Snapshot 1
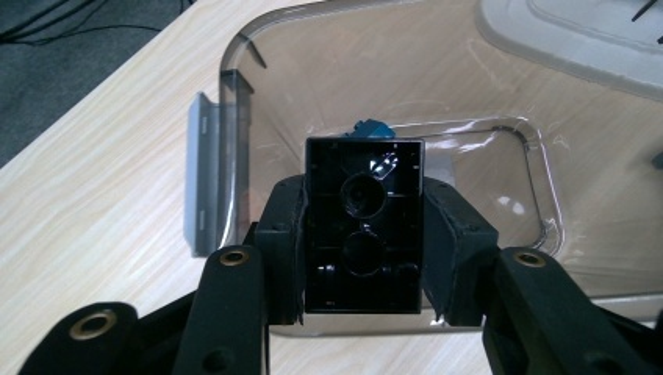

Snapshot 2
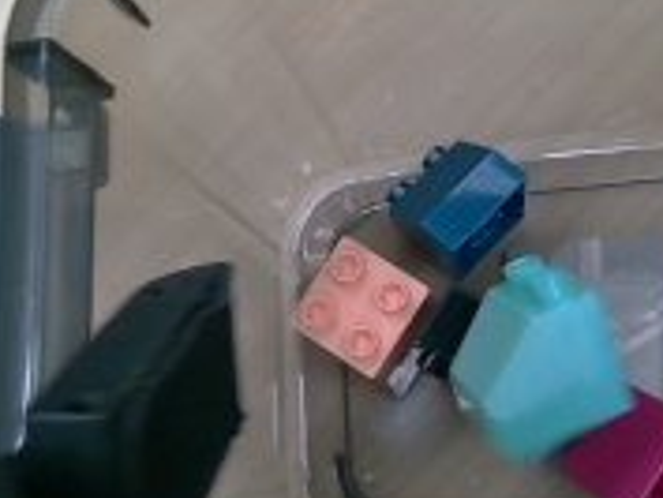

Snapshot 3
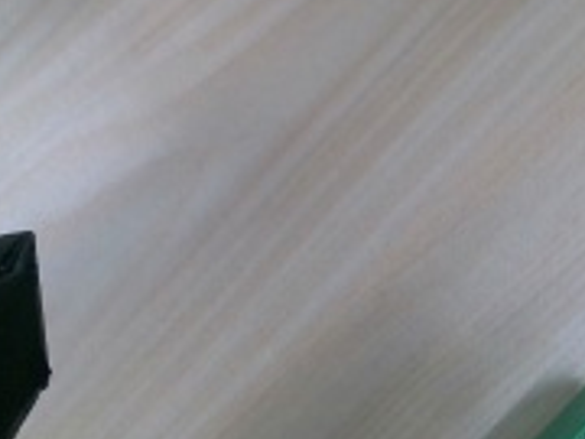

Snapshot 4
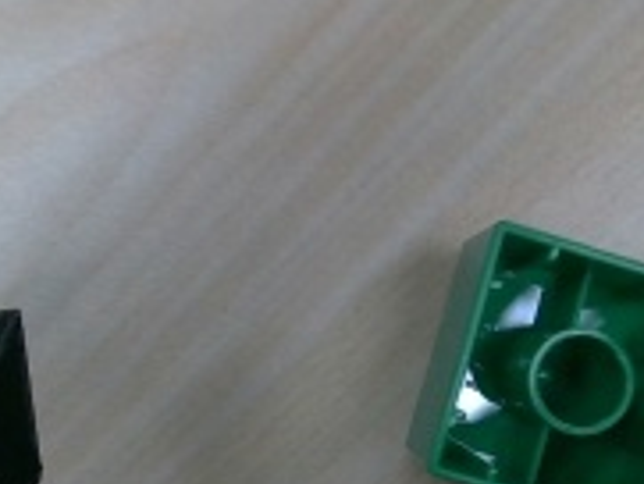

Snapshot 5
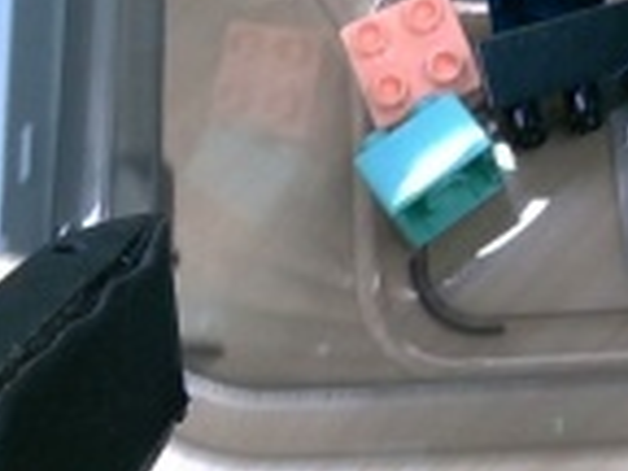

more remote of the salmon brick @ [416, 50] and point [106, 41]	the salmon brick @ [416, 50]
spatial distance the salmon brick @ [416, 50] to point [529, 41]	3.4 cm
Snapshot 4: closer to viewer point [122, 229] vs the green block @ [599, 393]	the green block @ [599, 393]
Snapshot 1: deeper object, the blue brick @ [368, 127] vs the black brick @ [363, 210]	the blue brick
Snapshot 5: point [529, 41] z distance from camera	23.5 cm
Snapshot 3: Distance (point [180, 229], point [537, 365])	9.3 cm
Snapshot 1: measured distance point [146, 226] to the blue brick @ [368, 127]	21.1 cm
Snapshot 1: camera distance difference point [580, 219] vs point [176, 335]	19.6 cm
